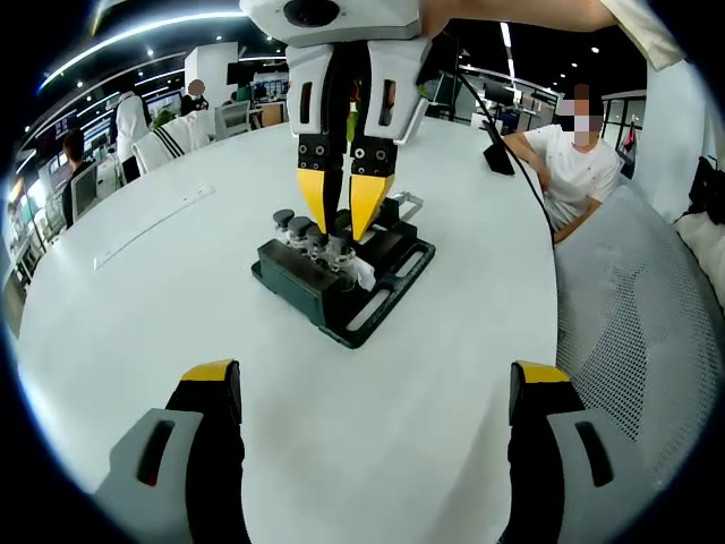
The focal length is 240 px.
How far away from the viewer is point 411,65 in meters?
0.09

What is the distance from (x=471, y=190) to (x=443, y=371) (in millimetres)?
378

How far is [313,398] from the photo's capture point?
0.14 metres

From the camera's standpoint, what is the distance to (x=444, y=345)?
175 millimetres

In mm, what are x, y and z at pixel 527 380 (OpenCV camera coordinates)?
(69, 52, 80)

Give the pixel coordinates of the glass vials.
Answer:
[313, 237]

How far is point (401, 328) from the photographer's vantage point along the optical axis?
0.19 metres

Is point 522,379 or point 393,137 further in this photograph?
point 393,137

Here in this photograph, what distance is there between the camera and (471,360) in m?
0.16

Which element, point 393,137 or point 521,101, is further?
point 521,101

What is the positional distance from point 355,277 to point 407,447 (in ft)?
0.41

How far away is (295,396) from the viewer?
0.451 ft

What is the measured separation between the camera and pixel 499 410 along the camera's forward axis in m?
0.13

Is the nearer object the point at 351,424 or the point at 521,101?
the point at 351,424

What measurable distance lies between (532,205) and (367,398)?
0.50 meters

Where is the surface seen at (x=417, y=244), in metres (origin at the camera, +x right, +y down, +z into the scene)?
(0.052, -0.021, 0.264)

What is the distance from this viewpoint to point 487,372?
0.508 ft

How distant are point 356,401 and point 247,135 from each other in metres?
1.12
